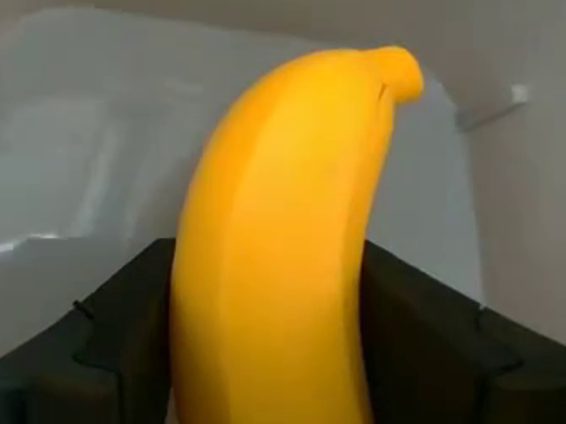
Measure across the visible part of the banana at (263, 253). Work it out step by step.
True size ≈ 2.7 cm
Edge pixels: (177, 243), (358, 264)
Size in the image = √((358 - 177)² + (264 - 243)²) = 182 px
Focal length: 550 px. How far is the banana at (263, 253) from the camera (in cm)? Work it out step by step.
Depth = focal length × true size / size in the image = 550 × 2.7 / 182 = 8.2 cm
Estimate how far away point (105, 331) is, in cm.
6.7
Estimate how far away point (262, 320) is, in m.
0.07
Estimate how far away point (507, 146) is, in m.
0.13
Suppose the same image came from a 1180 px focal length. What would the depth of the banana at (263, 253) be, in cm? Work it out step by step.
Depth = focal length × true size / size in the image = 1180 × 2.7 / 182 = 17.5 cm
